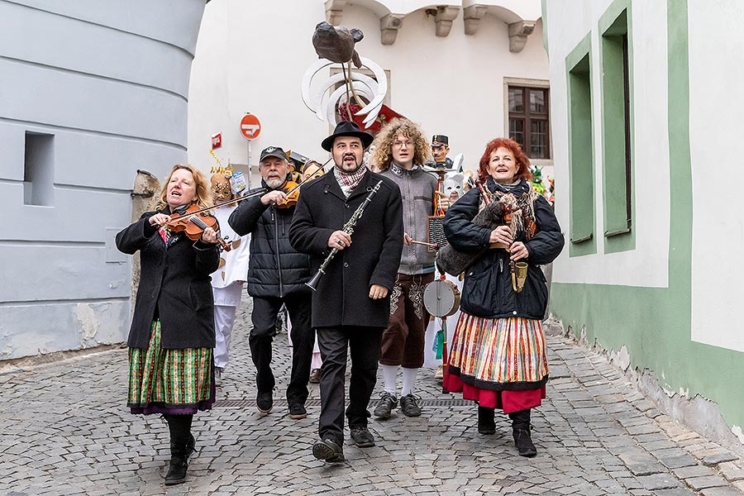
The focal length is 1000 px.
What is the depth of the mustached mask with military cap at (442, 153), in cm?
796.1
